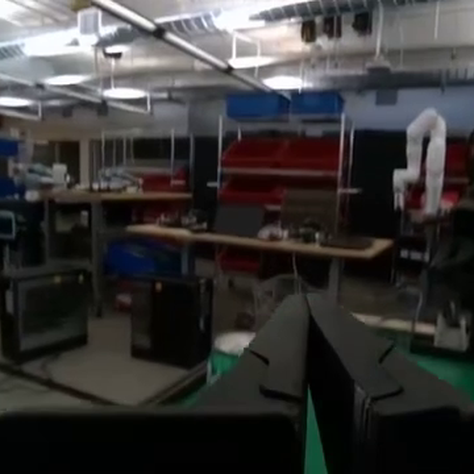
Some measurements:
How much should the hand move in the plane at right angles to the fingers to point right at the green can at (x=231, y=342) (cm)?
Slide 4 cm left and 18 cm down.
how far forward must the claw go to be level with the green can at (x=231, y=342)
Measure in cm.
Around 25 cm forward.
